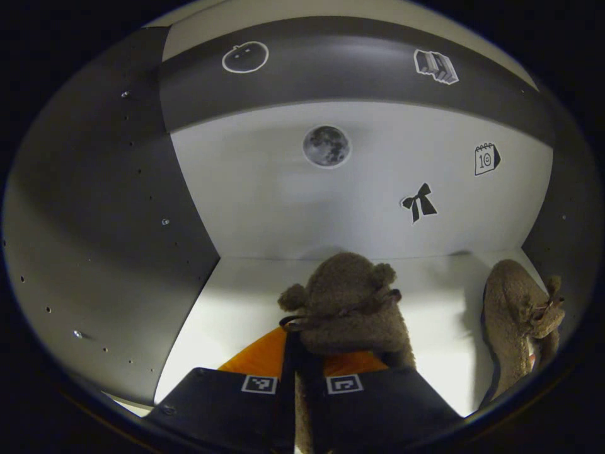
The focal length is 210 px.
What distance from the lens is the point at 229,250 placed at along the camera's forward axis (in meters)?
0.27

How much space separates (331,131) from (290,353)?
18.3 centimetres

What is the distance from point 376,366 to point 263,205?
0.619 feet

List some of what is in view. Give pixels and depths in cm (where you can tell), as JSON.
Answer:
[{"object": "white shelf", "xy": [227, 308], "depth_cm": 20.7}, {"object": "fuzzy brown shoe", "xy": [346, 306]}]

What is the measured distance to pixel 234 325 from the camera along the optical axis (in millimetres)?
188

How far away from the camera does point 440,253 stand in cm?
22.5

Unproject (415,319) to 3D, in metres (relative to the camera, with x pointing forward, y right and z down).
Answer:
(0.166, 0.119, 0.109)

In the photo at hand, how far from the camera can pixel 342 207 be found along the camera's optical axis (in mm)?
199

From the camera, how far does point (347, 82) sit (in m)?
0.12

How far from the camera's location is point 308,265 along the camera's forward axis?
0.838ft

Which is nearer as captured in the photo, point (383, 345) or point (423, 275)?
point (383, 345)

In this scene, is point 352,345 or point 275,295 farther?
point 275,295

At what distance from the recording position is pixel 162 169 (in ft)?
0.54

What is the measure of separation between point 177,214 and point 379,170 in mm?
217

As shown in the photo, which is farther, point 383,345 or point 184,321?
point 184,321

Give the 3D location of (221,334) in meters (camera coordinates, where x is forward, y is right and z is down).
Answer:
(0.176, -0.088, 0.131)

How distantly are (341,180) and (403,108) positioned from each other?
0.10 m

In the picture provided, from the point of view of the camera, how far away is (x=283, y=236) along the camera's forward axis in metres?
0.23
